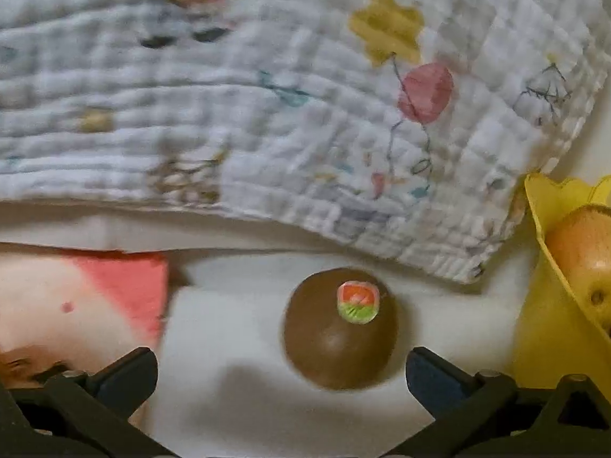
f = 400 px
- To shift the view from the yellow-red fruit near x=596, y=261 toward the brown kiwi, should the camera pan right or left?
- Left.
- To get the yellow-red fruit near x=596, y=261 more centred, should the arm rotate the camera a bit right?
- Yes.
